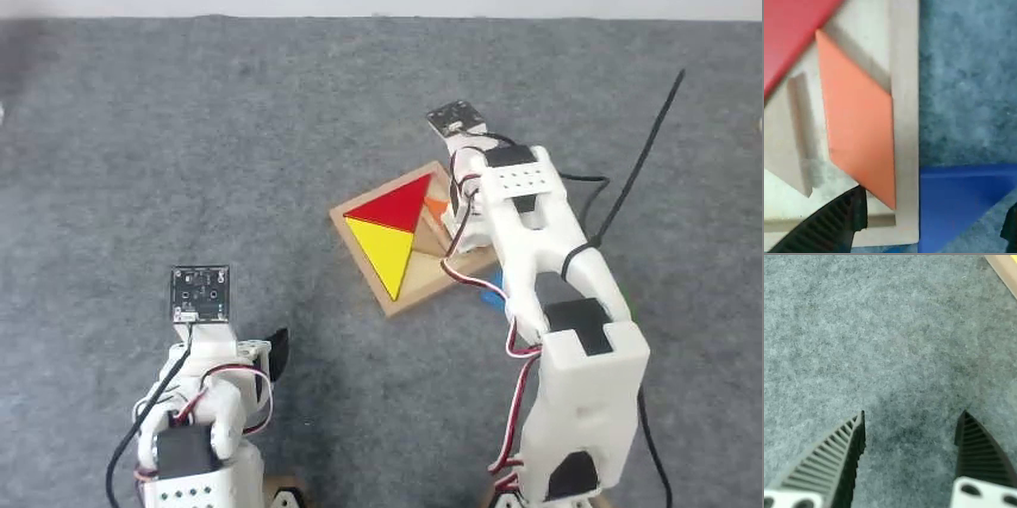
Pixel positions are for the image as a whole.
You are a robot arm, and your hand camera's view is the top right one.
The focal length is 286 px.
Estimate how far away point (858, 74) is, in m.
0.112
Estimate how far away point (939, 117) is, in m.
0.120
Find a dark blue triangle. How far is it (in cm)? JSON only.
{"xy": [960, 200], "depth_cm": 12.8}
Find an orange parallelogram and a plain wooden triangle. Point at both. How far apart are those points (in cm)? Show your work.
Orange parallelogram: pixel (855, 130), depth ~ 12.0 cm
Plain wooden triangle: pixel (777, 150), depth ~ 12.3 cm
Difference across the image ~ 3.5 cm
Depth difference = 12.3 - 12.0 = 0.3 cm
Distance = sqrt(difference across the image**2 + depth difference**2) = sqrt(3.5**2 + 0.3**2) = 3.5 cm
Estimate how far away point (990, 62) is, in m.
0.112
